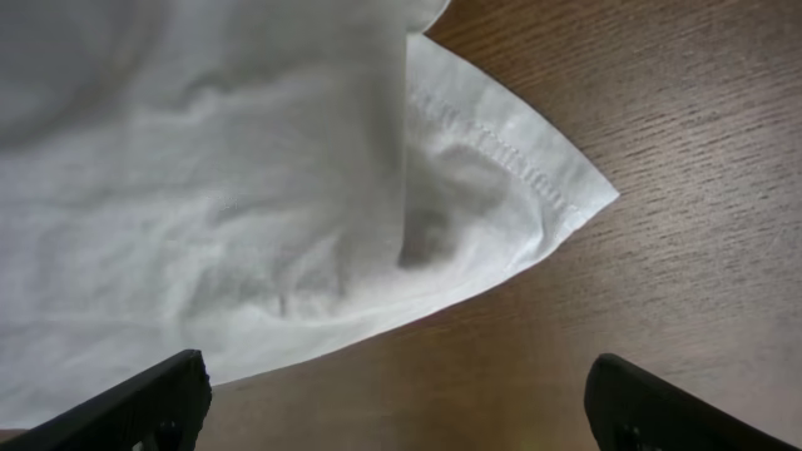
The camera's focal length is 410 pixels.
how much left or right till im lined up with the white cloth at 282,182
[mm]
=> 43 millimetres left
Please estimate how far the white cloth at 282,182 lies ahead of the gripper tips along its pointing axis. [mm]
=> about 72 millimetres
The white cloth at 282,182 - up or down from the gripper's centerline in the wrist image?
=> up
